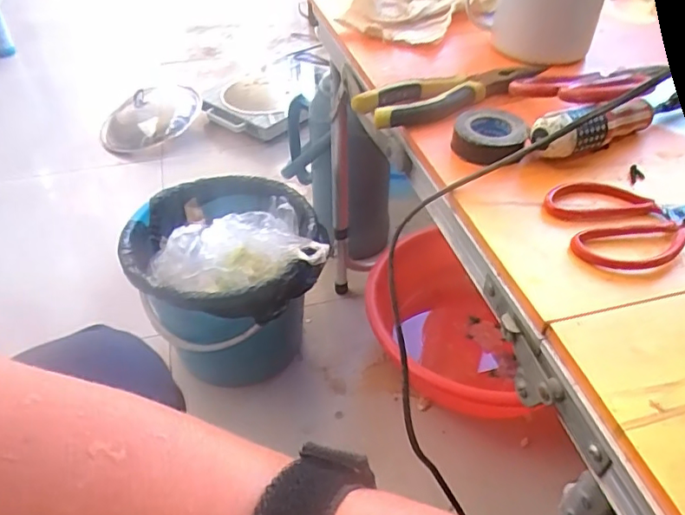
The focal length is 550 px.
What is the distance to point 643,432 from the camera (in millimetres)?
247

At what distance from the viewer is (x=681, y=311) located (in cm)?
29.4

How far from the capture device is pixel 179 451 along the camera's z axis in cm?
16.3

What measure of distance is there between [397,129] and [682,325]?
0.791 feet

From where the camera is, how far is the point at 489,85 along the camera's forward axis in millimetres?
457

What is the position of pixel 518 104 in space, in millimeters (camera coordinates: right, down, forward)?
(147, -128, 458)

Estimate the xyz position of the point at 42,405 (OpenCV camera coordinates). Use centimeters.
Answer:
(-9.2, 4.5, 16.9)

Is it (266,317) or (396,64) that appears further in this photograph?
(266,317)

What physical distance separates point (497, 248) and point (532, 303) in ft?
0.14

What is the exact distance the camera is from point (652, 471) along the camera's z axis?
238 mm

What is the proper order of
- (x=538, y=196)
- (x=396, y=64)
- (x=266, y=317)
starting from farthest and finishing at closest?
1. (x=266, y=317)
2. (x=396, y=64)
3. (x=538, y=196)

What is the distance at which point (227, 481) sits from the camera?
0.16 m

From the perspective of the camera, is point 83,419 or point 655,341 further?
point 655,341

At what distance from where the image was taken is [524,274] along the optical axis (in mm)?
323

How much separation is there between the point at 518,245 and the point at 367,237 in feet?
2.46

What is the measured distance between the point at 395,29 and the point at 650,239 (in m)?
0.34

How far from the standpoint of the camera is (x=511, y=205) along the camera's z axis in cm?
36.0

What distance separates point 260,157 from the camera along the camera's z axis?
4.460 ft

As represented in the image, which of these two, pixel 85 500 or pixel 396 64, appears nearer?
pixel 85 500

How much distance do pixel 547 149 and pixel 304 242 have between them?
42.9cm

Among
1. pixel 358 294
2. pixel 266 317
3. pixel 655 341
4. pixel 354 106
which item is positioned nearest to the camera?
pixel 655 341

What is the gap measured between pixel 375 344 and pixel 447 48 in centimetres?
57.2

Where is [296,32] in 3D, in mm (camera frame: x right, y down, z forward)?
(-142, -685, 1674)
